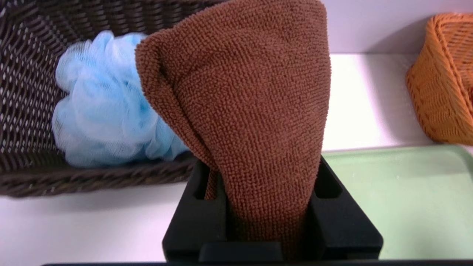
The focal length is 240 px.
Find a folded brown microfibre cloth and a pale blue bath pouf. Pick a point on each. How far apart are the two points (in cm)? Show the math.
Folded brown microfibre cloth: pixel (244, 122), depth ≈ 7.0 cm
Pale blue bath pouf: pixel (104, 118), depth ≈ 17.0 cm
Offset across the image ≈ 9.8 cm
Depth offset = 17.0 - 7.0 = 10.0 cm
Distance = √(offset across the image² + depth offset²) = √(9.8² + 10.0²) = 14.0 cm
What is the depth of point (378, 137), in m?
0.35
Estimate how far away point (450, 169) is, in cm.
34.3
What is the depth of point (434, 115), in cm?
33.1
